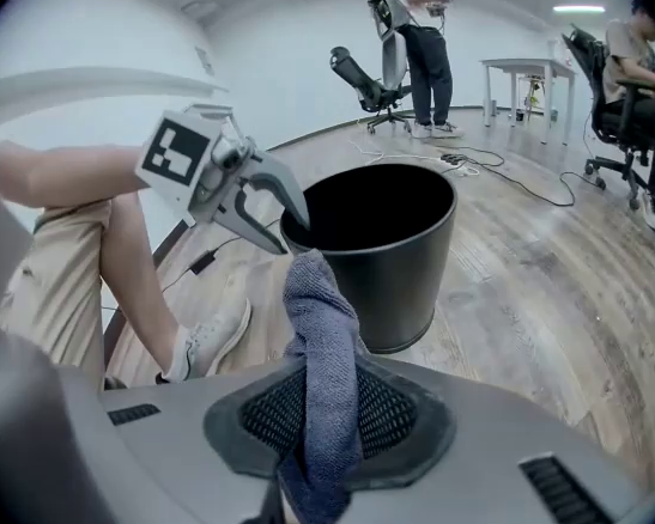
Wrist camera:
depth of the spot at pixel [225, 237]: 91.1 centimetres
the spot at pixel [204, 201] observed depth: 17.9 centimetres
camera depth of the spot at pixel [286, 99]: 247.9 centimetres
